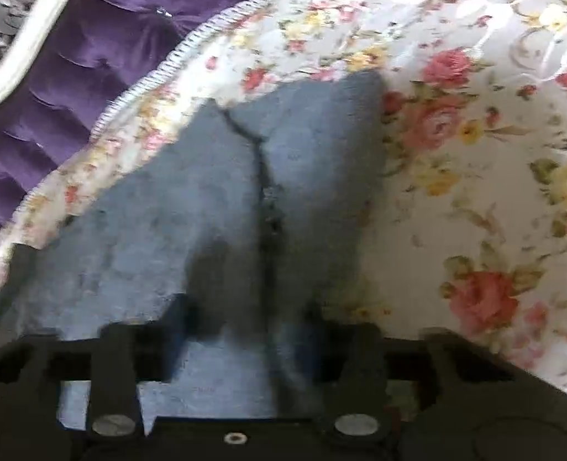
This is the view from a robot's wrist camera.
Is pixel x=415, y=193 further away from the camera than pixel x=30, y=17? Answer: no
Estimate the true distance between pixel x=463, y=172 and pixel x=429, y=210. Measure in mm. Answer: 18 mm
How far does the camera sit from pixel x=429, y=210 (mm)? Answer: 137 mm
So how far away from us is pixel x=410, y=318 in this picture (mm)? Answer: 124 mm
Is pixel x=463, y=172 in front of pixel x=465, y=302, as seen from the camera? Answer: no
